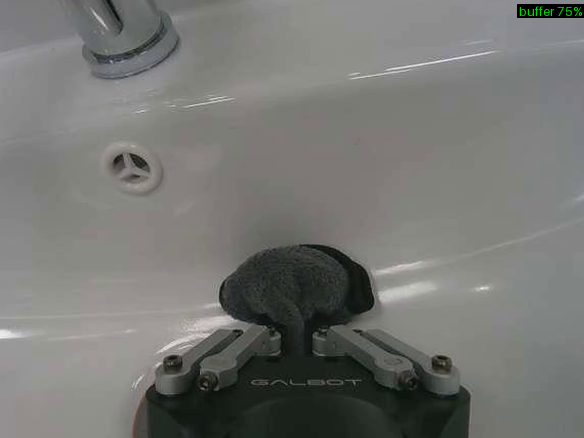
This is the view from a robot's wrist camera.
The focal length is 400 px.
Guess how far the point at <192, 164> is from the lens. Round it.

8 inches

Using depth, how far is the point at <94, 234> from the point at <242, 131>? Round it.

4 inches

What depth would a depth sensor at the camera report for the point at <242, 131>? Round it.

7 inches

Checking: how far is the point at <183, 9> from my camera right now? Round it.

8 inches

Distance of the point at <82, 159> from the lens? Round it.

8 inches

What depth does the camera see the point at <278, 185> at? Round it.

8 inches

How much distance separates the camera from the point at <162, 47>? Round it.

7 inches

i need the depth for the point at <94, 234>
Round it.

8 inches

